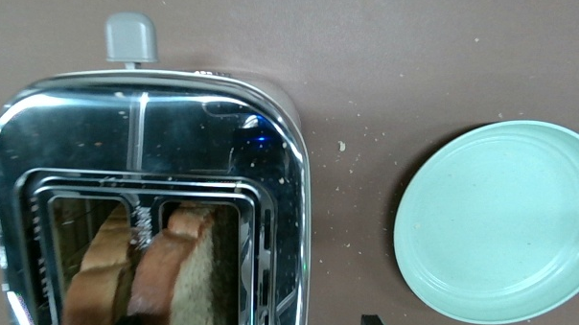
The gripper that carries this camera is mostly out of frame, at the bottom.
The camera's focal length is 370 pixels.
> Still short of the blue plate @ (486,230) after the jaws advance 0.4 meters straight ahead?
No
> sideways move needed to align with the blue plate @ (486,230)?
Right 21.4 centimeters
